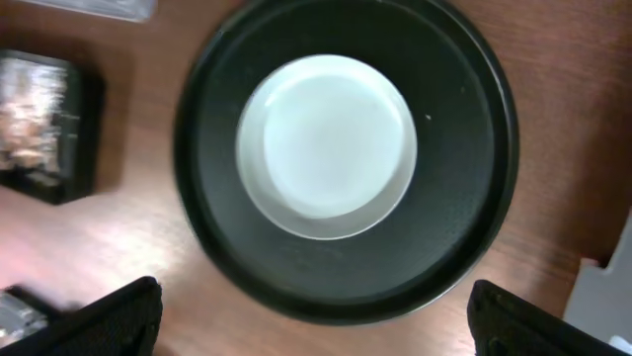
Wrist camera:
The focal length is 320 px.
Seen from the camera, the point at [550, 154] lies at a depth of 0.290 metres.
The distance between the lens and the point at [515, 117] is 0.287 metres.
The camera sees the point at [150, 195] at a depth of 0.419 metres.
The distance of the point at [515, 117] from the point at [550, 154] is about 0.048 metres.
Looking through the camera, the point at [145, 133] is about 0.413 metres away.
The depth gap between the point at [515, 333] and the farther point at [322, 127] is 0.264 metres.
The point at [615, 286] appears at a camera distance of 0.246 metres.
The Euclidean distance from the point at [322, 127] to the point at [515, 333] measures 0.281 metres.
